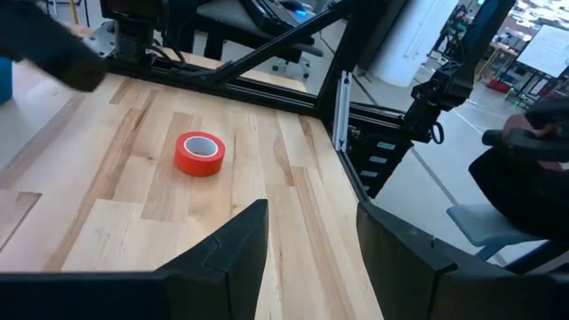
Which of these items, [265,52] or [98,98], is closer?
[98,98]

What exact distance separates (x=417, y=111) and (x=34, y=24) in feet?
2.12

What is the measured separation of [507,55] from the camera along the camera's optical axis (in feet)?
14.08

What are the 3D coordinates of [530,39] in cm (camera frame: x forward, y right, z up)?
(405.3, 346.1, 175.4)

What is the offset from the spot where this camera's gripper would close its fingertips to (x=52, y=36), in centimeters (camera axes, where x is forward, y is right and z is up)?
(4.3, -13.6, 8.6)

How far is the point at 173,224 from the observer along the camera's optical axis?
0.940 ft

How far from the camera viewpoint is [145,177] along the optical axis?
1.056 ft

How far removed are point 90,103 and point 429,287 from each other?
18.20 inches

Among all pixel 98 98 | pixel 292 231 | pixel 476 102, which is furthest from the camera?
pixel 476 102

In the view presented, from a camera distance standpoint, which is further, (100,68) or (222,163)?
(222,163)

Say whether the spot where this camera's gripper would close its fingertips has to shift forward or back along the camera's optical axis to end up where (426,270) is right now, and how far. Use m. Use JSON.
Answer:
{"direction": "back", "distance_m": 0.048}

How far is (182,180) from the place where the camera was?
33.7cm

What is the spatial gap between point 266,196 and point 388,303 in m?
0.28

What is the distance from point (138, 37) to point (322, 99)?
1.107 feet

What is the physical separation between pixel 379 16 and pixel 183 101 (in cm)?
36.1

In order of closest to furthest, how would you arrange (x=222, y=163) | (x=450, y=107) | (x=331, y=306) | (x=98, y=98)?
(x=331, y=306)
(x=222, y=163)
(x=98, y=98)
(x=450, y=107)

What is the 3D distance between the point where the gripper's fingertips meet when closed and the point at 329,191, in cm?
30.5

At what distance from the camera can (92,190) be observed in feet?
0.94

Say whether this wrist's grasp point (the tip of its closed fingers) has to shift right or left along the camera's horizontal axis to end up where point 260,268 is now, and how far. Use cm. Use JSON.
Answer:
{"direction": "left", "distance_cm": 1.8}

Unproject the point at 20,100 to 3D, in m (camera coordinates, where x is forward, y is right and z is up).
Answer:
(0.355, -0.331, 0.077)

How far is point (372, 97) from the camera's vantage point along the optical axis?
3.20 m

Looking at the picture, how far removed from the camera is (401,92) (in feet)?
12.20

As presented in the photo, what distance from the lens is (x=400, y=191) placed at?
2.02m

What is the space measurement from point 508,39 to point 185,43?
520.1 centimetres

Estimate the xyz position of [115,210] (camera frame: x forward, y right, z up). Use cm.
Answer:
(27.7, -16.7, -4.6)

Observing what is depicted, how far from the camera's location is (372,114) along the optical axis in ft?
2.18
